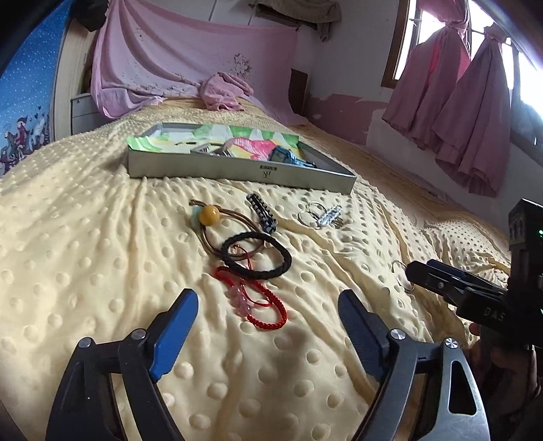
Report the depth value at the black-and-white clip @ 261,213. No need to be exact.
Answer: approximately 21 centimeters
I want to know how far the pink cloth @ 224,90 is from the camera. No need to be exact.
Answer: approximately 105 centimeters
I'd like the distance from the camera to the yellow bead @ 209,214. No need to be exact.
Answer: approximately 17 centimeters
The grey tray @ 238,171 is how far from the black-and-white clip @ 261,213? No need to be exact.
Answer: approximately 8 centimeters
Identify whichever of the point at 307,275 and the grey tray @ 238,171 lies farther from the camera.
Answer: the grey tray @ 238,171
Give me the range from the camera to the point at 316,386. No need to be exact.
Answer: approximately 9 centimeters
